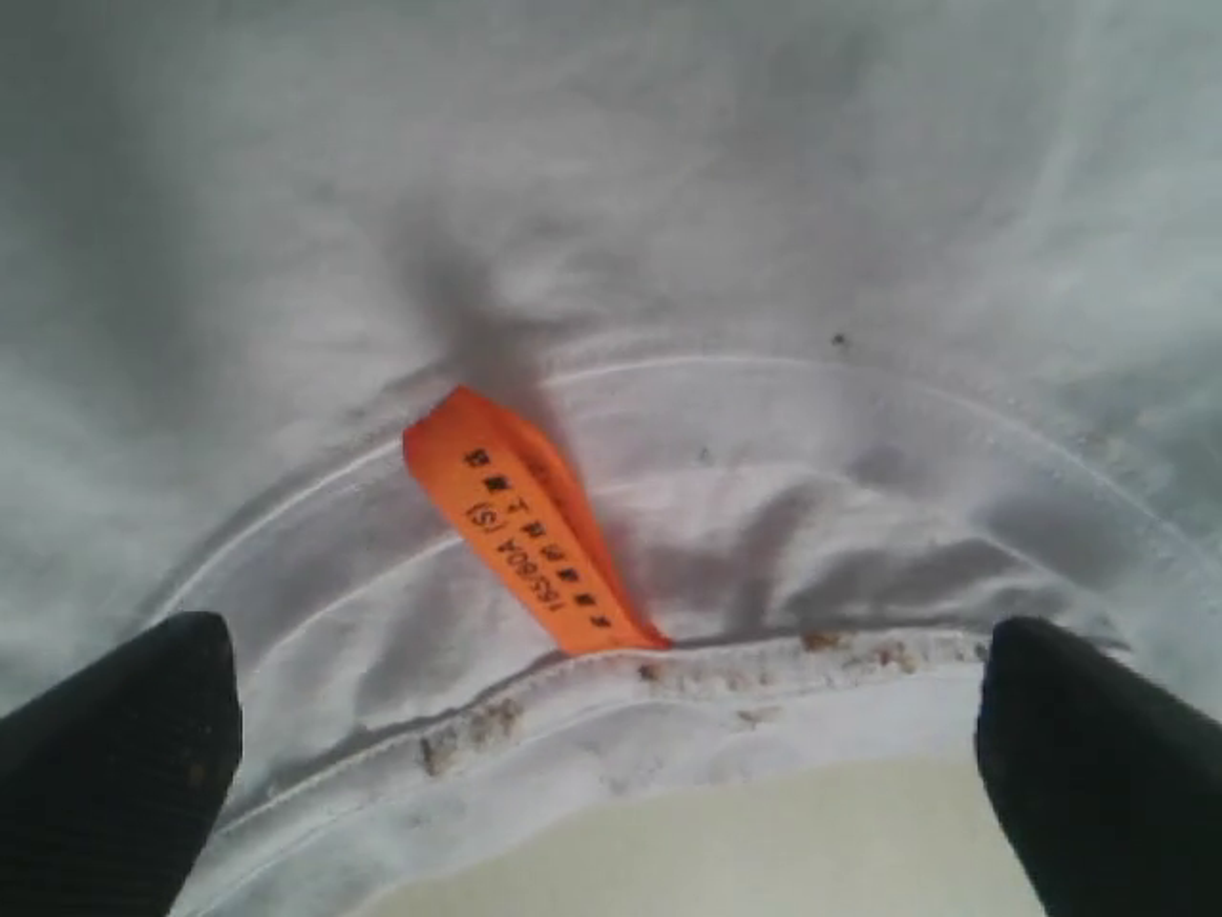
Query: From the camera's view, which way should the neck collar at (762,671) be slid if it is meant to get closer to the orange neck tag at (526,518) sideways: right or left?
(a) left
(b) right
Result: a
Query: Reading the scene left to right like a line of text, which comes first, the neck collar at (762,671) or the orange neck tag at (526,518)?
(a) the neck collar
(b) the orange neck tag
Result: b
